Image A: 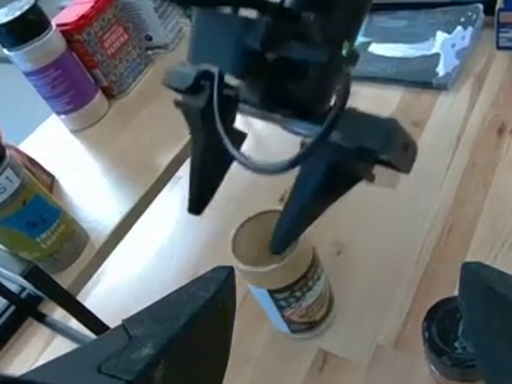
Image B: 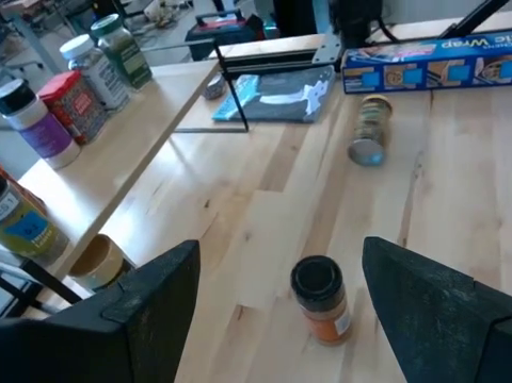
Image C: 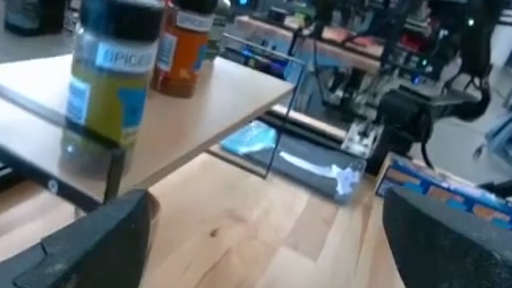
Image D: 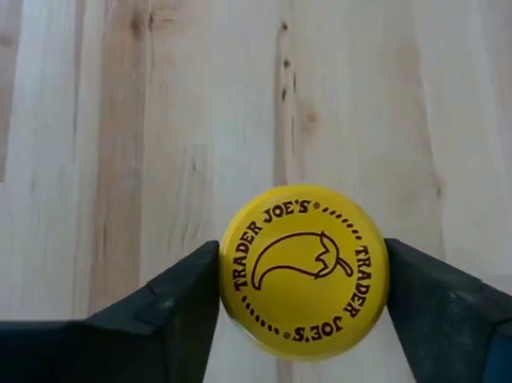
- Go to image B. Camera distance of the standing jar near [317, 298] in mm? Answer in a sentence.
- The z-distance from the camera to the standing jar near [317, 298] is 286 millimetres.
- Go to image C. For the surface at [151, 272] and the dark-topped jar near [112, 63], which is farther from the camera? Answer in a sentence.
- When the surface at [151, 272] and the dark-topped jar near [112, 63] are compared by camera distance, the farther is the surface at [151, 272].
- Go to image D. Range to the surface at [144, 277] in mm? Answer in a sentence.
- The surface at [144, 277] has a depth from the camera of 203 millimetres.
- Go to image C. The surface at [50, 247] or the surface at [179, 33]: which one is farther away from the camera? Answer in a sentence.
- Between the surface at [50, 247] and the surface at [179, 33], the one lying at greater depth is the surface at [179, 33].
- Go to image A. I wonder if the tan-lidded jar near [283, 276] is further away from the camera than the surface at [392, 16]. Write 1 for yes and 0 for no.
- 0
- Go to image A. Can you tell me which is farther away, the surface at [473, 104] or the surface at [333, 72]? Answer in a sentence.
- Of the two, the surface at [473, 104] and the surface at [333, 72], the farther is the surface at [473, 104].
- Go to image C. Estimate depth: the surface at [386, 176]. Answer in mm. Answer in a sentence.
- The distance between the lens and the surface at [386, 176] is 696 millimetres.
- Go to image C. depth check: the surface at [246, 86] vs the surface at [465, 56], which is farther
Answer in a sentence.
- Of the surface at [246, 86] and the surface at [465, 56], the more distant from the viewpoint is the surface at [465, 56].
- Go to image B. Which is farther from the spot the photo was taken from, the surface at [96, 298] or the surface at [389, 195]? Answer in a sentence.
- Given the surface at [96, 298] and the surface at [389, 195], the farther one from the lens is the surface at [389, 195].
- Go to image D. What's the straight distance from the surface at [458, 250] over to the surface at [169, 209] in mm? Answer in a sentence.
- As the crow flies, the surface at [458, 250] to the surface at [169, 209] is 173 millimetres.
